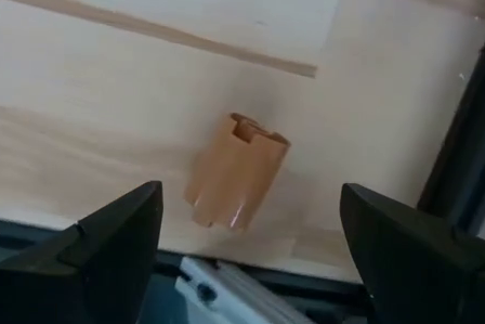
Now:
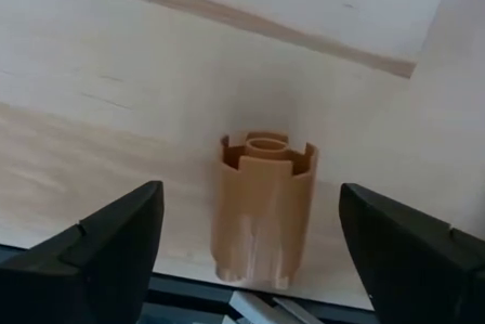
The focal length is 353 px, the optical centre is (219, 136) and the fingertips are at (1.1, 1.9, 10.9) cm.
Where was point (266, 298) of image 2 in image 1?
[212, 262]
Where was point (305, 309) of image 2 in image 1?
[247, 272]
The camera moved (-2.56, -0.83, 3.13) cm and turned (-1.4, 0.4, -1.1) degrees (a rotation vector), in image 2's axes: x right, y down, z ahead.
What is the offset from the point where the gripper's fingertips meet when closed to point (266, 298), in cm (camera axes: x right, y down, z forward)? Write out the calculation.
In image 1: (212, 262)
Lens distortion: small
Corrected for the turn = (212, 262) rotated by (1.4, -0.4, 1.1) degrees = (207, 252)
Shift in x = 207 - 266 = -59 px
Pixels from centre = 207 - 219 = -12 px
Depth = (focal length · move right - pixels from centre · move ahead) / shift = (353 · (-2.56) - (-12) · 3.13) / (-59) = (-903.68 - (-37.56)) / (-59) = -866.12 / (-59) = 14.7 cm
Right of the camera = (x - centre x) · depth / focal length = (266 - 219) · 14.7 / 353 = 2.0 cm
Down from the camera = (y - centre y) · depth / focal length = (298 - 136) · 14.7 / 353 = 6.7 cm
From the fingertips = (right, down, depth) - fingertips = (2.0, 6.7, 14.7) - (1.1, 1.9, 10.9) = (0.9, 4.8, 3.8) cm
Would closing now pinch that exact spot? no
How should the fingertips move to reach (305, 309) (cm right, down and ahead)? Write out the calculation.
In image 1: (247, 272)
Lens distortion: small
Corrected for the turn = (247, 272) rotated by (1.4, -0.4, 1.1) degrees = (242, 263)
Shift in x = 242 - 305 = -63 px
Pixels from centre = 242 - 219 = 23 px
Depth = (focal length · move right - pixels from centre · move ahead) / shift = (353 · (-2.56) - 23 · 3.13) / (-63) = (-903.68 - 71.99) / (-63) = -975.67 / (-63) = 15.5 cm
Right of the camera = (x - centre x) · depth / focal length = (305 - 219) · 15.5 / 353 = 3.8 cm
Down from the camera = (y - centre y) · depth / focal length = (309 - 136) · 15.5 / 353 = 7.6 cm
From the fingertips = (right, down, depth) - fingertips = (3.8, 7.6, 15.5) - (1.1, 1.9, 10.9) = (2.7, 5.7, 4.6) cm
Would closing now pinch that exact spot? no
